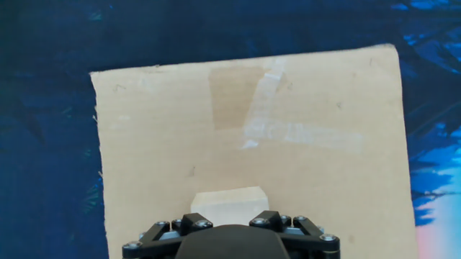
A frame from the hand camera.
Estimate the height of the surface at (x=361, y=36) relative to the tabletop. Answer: It's 0.0 in up.
